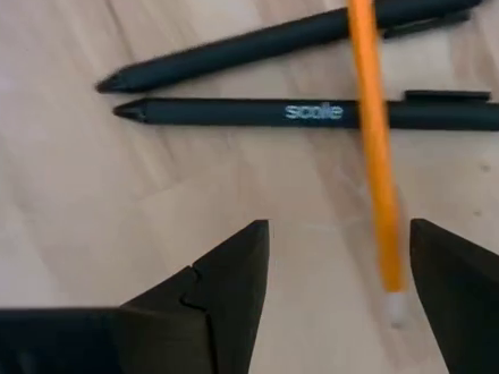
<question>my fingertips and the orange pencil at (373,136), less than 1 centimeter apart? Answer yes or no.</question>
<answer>No.</answer>
